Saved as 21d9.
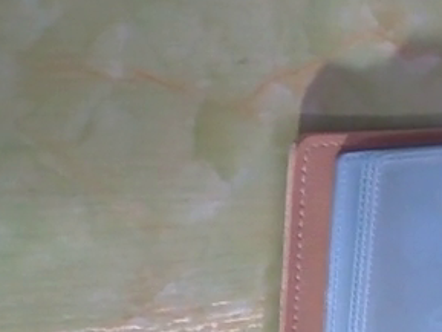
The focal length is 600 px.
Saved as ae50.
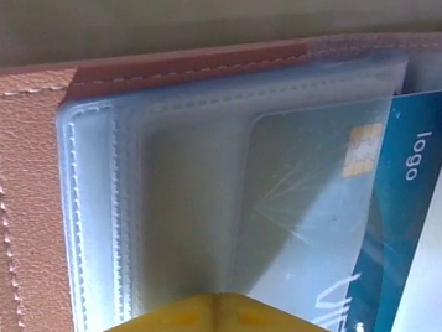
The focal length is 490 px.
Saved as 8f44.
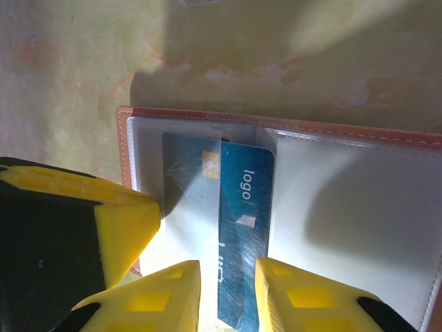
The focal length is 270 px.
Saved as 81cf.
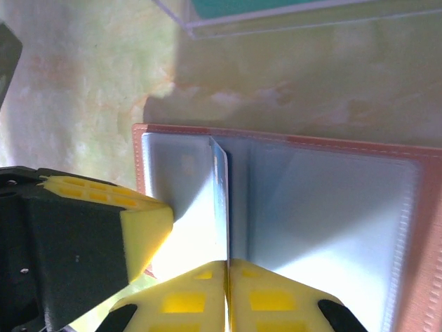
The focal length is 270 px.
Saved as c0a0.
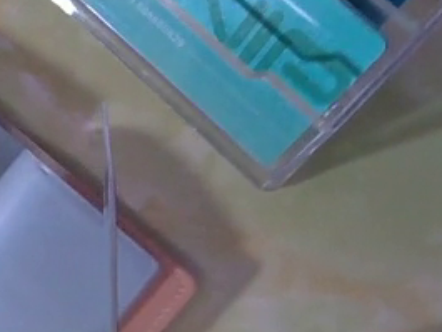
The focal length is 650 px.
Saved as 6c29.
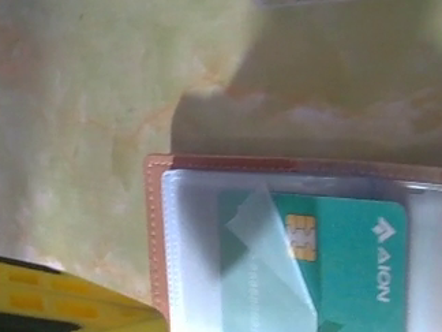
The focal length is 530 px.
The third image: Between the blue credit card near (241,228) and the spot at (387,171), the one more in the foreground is the spot at (387,171).
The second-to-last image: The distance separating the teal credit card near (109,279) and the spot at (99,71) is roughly 7.3 cm.
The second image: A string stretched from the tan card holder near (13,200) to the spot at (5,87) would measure 1.8 cm.
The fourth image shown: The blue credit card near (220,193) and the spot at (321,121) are 5.5 cm apart.
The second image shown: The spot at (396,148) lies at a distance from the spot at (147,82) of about 5.7 cm.
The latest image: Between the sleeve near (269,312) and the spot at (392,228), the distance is 4.6 cm.
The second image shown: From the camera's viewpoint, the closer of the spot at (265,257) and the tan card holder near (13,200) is the tan card holder near (13,200).
